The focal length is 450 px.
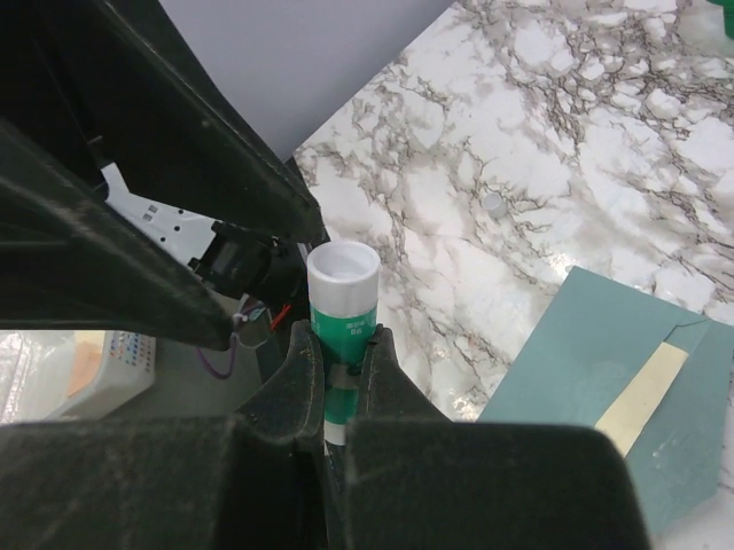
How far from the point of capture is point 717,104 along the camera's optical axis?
15.41 inches

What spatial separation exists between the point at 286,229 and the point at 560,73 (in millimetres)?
499

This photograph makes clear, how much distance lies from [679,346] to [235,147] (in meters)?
0.358

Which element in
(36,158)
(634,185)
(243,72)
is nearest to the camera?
(36,158)

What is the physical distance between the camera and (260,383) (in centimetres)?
57.4

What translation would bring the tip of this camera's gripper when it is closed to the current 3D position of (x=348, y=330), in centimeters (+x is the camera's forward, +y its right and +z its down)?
(-2.7, 0.0, -0.5)

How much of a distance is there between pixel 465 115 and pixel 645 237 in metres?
0.273

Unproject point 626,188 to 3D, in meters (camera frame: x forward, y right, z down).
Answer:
(0.408, 0.235, -0.081)

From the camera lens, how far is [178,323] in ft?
0.316

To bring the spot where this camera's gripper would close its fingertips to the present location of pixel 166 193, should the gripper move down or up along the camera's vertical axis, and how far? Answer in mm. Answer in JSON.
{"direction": "up", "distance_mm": 46}

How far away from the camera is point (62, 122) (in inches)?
5.13

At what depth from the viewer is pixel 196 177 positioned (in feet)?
0.410

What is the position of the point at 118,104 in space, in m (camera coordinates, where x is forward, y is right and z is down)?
(0.121, -0.068, -0.047)

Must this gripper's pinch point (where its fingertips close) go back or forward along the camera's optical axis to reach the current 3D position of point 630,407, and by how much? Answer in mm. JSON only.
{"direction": "forward", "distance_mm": 187}

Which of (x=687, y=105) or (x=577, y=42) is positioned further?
(x=577, y=42)

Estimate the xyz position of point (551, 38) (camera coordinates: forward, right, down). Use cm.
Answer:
(53.3, 21.6, -28.6)

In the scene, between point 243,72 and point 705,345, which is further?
point 243,72

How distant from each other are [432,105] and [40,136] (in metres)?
0.543

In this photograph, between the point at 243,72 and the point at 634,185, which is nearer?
the point at 634,185

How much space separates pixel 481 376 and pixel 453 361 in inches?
1.28

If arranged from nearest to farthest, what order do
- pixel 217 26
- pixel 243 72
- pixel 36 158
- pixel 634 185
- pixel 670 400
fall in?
pixel 36 158 < pixel 670 400 < pixel 634 185 < pixel 217 26 < pixel 243 72

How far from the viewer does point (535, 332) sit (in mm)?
402

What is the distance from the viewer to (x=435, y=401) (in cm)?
43.2

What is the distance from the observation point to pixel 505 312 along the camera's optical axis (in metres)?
0.427

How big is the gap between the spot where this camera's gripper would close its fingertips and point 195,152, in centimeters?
7.3

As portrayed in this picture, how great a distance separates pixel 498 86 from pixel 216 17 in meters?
0.394

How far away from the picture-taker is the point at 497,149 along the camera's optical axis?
0.512m
